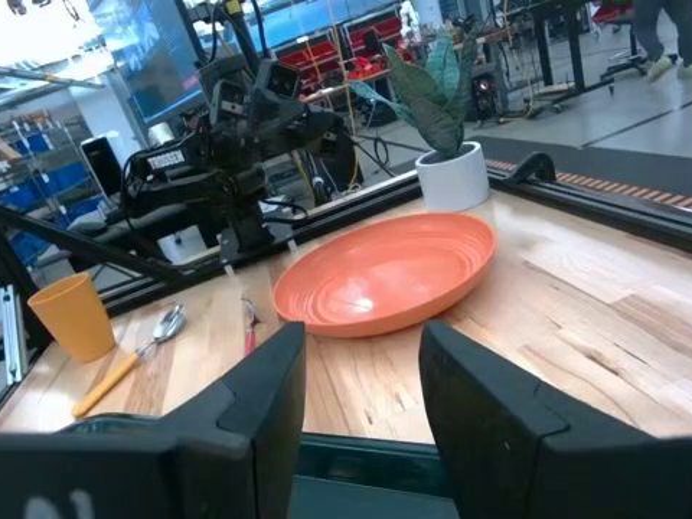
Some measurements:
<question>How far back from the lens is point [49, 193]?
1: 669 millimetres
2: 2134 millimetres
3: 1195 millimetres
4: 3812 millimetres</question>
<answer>4</answer>
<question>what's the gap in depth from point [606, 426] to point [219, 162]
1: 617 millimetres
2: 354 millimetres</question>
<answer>1</answer>
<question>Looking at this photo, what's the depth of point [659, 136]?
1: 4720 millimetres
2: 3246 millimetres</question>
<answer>2</answer>
